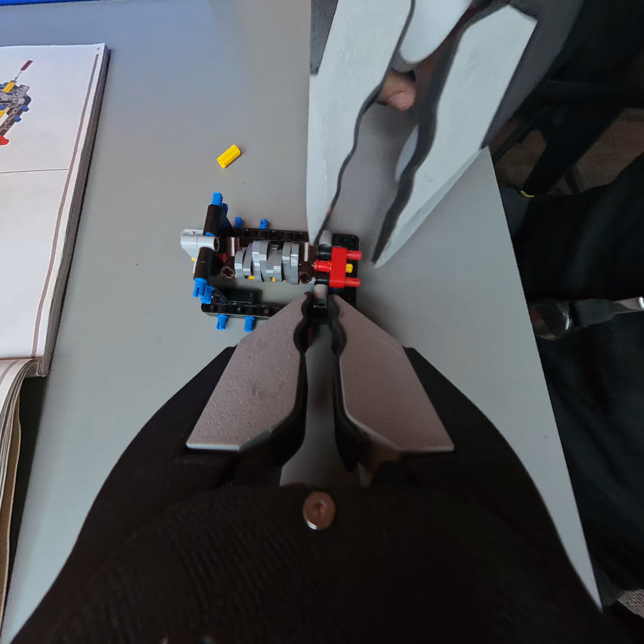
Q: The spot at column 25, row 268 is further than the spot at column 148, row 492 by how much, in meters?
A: Approx. 0.106 meters
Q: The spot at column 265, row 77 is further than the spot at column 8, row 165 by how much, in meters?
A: Approx. 0.038 meters
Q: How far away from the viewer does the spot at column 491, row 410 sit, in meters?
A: Approx. 0.148 meters
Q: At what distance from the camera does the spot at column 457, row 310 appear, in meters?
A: Approx. 0.165 meters
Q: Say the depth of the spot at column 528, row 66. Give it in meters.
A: Approx. 0.102 meters
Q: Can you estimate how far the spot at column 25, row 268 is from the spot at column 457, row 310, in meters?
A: Approx. 0.261 meters
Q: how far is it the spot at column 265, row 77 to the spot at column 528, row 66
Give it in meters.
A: Approx. 0.202 meters
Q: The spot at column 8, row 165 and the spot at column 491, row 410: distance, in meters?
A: Approx. 0.346 meters
